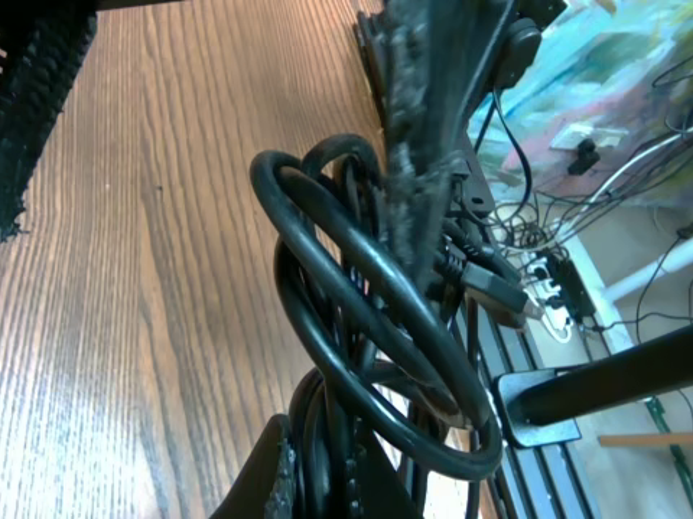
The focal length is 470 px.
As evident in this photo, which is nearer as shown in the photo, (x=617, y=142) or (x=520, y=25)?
(x=520, y=25)

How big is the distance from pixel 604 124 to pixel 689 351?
4.632 ft

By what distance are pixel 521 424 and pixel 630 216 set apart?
76.75 inches

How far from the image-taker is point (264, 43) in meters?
0.432

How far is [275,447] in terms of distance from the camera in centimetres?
7.1

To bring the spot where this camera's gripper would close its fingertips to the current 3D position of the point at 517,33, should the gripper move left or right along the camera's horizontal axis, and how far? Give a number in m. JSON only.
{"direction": "right", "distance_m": 0.108}

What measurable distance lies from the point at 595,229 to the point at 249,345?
6.023 feet

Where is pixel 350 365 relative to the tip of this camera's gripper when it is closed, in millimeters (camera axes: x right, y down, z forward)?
(6, -15, -10)

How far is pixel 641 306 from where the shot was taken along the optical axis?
1722mm

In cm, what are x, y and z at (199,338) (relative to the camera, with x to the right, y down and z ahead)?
(-9.0, 4.8, 28.3)

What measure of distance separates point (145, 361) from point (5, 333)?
2.99 inches

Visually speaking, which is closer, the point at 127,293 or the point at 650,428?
the point at 127,293

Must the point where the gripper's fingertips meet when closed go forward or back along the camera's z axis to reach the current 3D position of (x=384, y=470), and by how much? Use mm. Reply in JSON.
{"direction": "back", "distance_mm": 29}

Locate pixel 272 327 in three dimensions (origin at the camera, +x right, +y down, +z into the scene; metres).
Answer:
(-0.048, 0.044, 0.302)

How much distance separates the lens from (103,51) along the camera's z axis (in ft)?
1.200

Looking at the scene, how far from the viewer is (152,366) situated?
0.266 meters

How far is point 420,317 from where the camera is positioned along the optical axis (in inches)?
2.95

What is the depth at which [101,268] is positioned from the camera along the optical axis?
0.929 feet

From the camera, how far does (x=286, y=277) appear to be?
0.088 m

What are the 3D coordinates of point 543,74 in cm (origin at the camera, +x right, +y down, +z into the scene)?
(48.5, -45.8, 117.6)

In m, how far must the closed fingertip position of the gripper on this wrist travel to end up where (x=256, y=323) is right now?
0.212

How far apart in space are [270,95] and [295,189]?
35.1 cm

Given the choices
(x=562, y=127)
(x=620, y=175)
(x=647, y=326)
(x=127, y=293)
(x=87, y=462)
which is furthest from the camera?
(x=647, y=326)

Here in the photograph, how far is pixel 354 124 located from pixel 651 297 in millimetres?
1761

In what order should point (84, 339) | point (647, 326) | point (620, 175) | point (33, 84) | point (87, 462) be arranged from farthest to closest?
point (647, 326), point (620, 175), point (84, 339), point (87, 462), point (33, 84)

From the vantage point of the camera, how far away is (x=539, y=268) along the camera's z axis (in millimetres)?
1566

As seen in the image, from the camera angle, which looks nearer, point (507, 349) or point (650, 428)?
point (507, 349)
